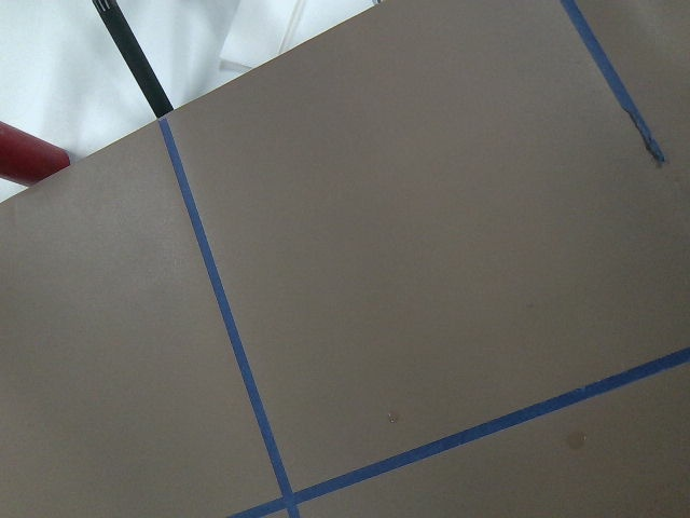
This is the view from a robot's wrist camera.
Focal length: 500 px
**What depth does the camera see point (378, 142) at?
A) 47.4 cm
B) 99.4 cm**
A) 47.4 cm

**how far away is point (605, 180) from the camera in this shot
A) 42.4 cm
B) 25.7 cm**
A) 42.4 cm

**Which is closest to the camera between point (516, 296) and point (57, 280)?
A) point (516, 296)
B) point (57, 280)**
A) point (516, 296)

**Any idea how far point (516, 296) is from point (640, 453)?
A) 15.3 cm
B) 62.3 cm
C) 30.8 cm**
A) 15.3 cm

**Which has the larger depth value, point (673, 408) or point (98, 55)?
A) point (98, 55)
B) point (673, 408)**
A) point (98, 55)

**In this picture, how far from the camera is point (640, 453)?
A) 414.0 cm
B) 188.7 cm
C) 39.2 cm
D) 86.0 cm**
C) 39.2 cm

